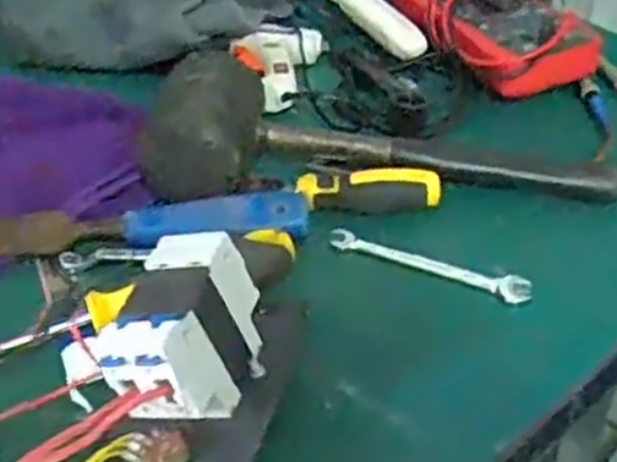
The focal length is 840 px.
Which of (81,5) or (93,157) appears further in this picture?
(81,5)

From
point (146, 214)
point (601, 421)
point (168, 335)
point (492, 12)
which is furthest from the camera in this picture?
point (601, 421)

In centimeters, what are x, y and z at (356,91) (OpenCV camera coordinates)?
(3.6, -10.4, 62.1)

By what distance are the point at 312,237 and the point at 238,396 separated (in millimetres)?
131

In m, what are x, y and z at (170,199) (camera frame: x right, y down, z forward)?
(-0.080, -0.018, 0.492)

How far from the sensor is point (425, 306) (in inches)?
18.58

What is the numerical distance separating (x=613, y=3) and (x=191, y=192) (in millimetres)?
1616

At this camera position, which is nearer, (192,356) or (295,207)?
(192,356)

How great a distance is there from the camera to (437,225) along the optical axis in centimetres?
50.4

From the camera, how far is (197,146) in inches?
19.15

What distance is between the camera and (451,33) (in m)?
0.63

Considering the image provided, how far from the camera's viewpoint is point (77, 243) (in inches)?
19.14

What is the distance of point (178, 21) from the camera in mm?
625

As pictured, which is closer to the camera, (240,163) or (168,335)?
(168,335)

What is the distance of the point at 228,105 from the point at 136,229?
0.09 meters

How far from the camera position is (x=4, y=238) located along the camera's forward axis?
1.582 ft

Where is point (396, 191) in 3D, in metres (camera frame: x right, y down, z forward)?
(0.053, -0.024, 0.509)

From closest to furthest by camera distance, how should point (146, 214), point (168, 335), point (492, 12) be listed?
point (168, 335) < point (146, 214) < point (492, 12)

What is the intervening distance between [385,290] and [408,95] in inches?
7.32

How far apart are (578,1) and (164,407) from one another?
1.43m

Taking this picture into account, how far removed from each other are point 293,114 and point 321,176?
102mm

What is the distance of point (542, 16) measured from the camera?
607 mm

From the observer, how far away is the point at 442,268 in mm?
479
